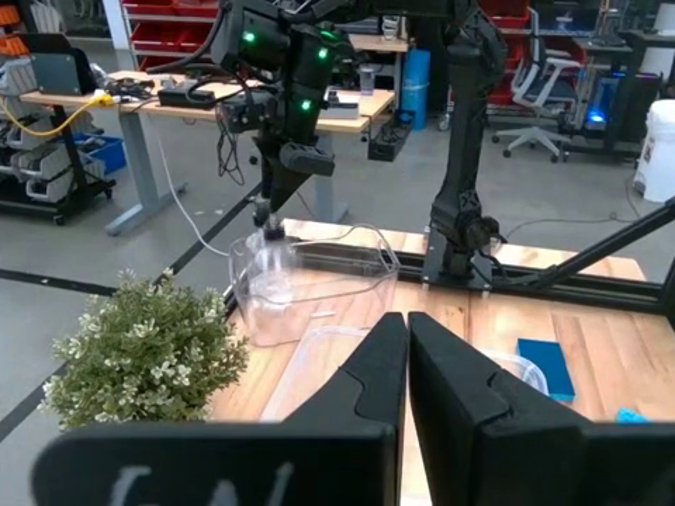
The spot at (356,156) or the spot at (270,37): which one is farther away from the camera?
spot at (356,156)
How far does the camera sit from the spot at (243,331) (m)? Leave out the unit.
0.74
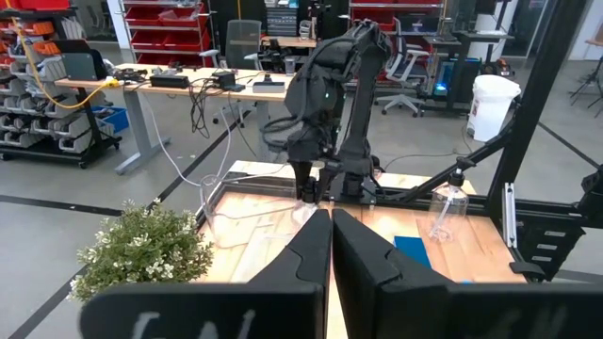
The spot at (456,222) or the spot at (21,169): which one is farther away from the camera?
spot at (21,169)
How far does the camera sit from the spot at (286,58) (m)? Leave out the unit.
2.43
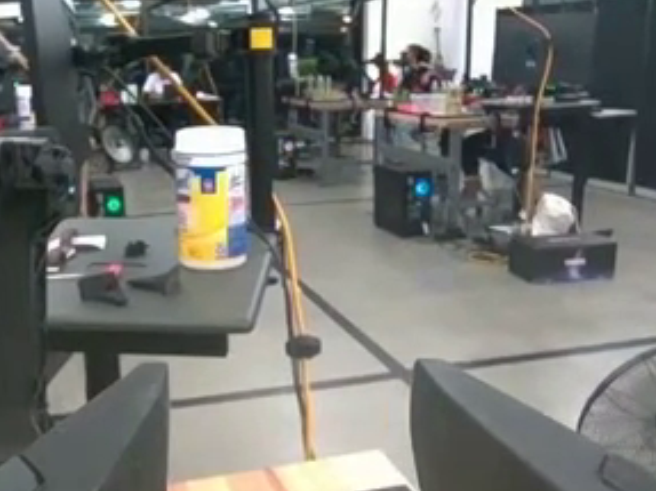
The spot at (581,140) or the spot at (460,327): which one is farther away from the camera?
spot at (581,140)
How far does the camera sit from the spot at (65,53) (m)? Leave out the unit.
1.13
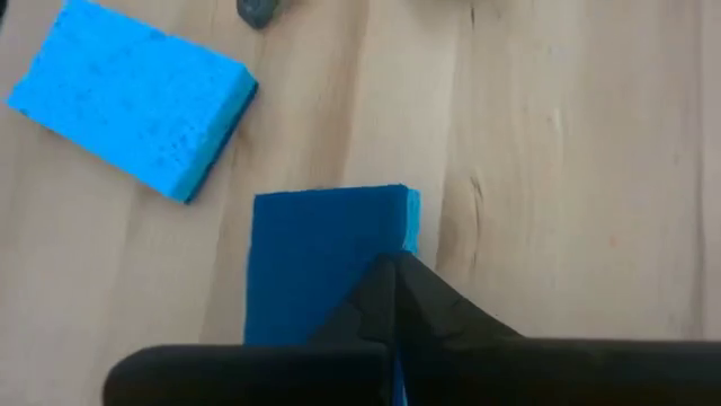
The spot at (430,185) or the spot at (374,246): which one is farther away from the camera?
spot at (430,185)
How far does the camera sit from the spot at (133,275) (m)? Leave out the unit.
0.16
